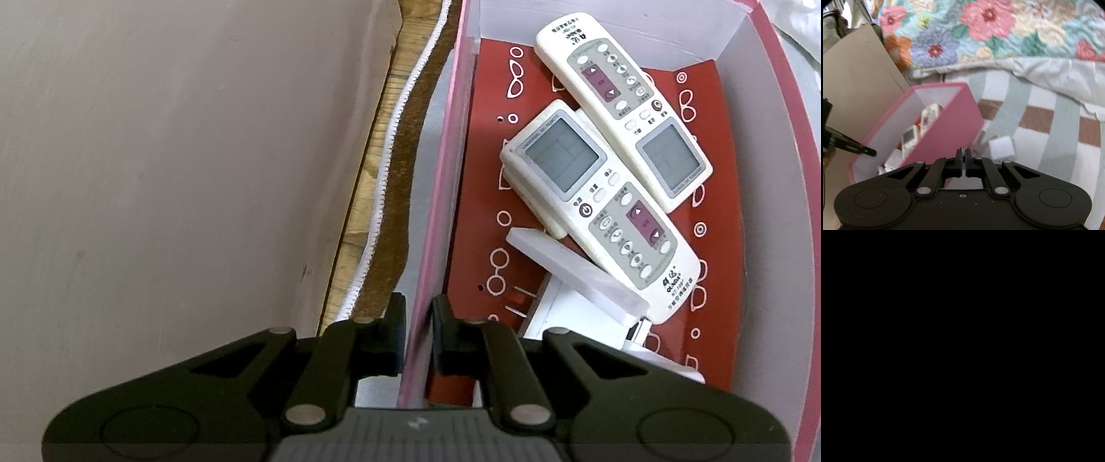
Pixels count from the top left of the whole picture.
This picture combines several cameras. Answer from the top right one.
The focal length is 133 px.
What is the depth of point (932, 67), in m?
0.386
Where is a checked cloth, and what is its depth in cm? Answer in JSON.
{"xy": [1043, 124], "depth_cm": 22.0}
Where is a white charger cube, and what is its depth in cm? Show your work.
Pixel: (1002, 147)
Opposite edges: (989, 150), (1013, 146)
Span in pixels = √((1013 − 989)² + (150 − 146)²) = 24 px
True span ≈ 3.9 cm
Distance = focal length × true span / span in pixels = 133 × 3.9 / 24 = 21.6 cm
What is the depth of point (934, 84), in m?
0.286
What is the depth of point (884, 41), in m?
0.354
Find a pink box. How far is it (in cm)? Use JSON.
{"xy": [950, 131], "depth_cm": 21.1}
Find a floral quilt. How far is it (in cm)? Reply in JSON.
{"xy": [990, 30], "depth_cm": 26.3}
